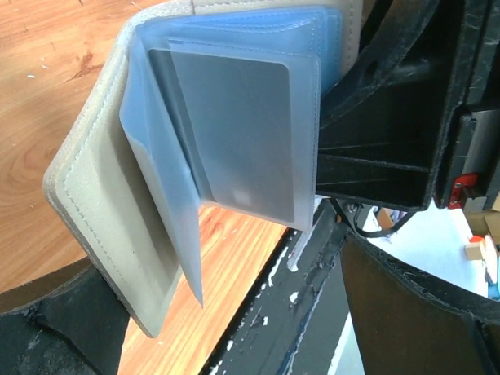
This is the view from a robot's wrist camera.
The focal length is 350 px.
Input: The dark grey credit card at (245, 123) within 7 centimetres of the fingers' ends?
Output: yes
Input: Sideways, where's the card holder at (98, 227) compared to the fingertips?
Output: left 3.7 centimetres
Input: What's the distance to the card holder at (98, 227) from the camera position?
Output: 9.2 centimetres
